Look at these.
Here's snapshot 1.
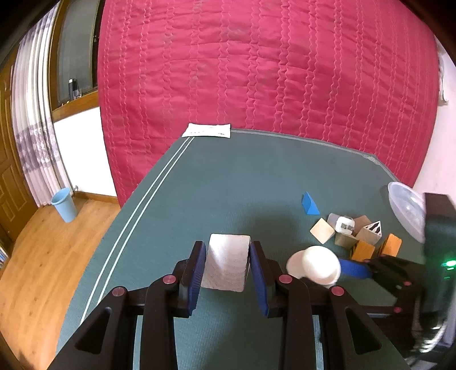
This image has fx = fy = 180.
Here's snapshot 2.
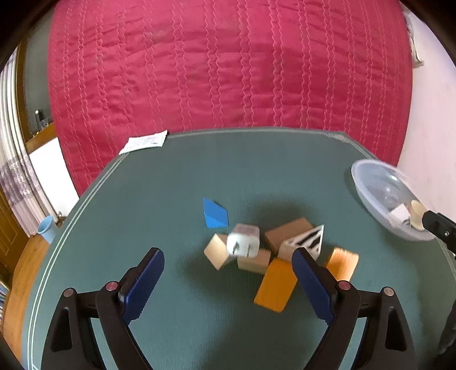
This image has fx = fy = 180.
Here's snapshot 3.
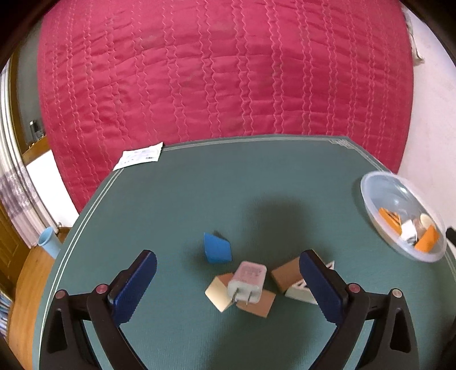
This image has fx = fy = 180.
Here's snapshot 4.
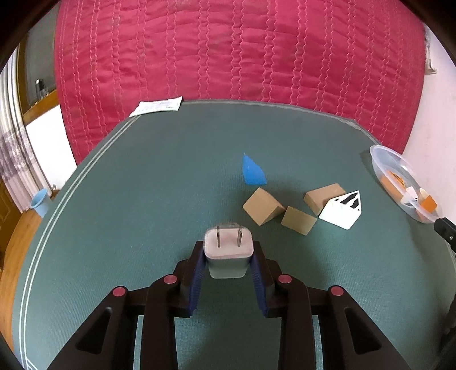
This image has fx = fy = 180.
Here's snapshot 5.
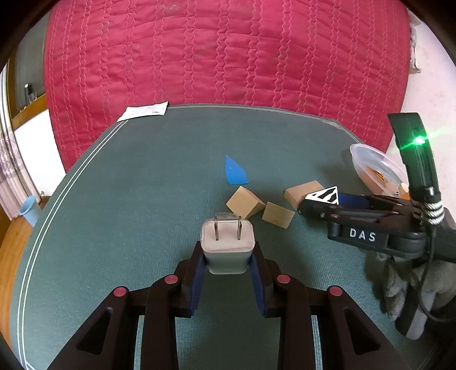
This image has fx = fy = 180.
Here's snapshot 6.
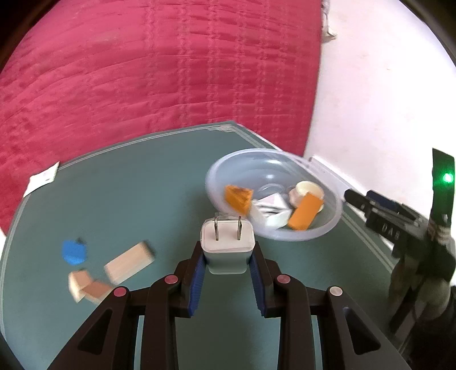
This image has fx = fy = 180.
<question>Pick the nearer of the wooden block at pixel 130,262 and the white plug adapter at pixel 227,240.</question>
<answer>white plug adapter</answer>
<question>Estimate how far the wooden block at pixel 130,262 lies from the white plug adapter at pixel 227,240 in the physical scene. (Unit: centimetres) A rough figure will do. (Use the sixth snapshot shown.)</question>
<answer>15</answer>
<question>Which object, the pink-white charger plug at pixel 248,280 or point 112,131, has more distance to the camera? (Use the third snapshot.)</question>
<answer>point 112,131</answer>
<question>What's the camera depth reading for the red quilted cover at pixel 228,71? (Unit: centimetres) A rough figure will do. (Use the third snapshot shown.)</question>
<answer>40</answer>
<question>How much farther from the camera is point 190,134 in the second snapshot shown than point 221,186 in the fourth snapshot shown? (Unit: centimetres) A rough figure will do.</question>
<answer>29</answer>
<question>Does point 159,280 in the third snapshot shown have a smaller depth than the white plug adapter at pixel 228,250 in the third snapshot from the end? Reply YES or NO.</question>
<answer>NO</answer>
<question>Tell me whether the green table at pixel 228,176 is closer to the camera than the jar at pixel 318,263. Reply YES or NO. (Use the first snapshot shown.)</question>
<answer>NO</answer>
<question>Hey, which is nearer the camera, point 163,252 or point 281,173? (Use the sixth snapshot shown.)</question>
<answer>point 163,252</answer>
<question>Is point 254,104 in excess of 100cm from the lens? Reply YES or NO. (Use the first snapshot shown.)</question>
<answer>NO</answer>
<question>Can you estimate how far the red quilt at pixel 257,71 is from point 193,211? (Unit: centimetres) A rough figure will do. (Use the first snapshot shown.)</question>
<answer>50</answer>
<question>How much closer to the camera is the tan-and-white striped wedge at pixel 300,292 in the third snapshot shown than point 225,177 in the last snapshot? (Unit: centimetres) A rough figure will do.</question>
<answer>16</answer>
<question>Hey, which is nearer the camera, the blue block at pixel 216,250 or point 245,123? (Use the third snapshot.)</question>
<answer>blue block at pixel 216,250</answer>
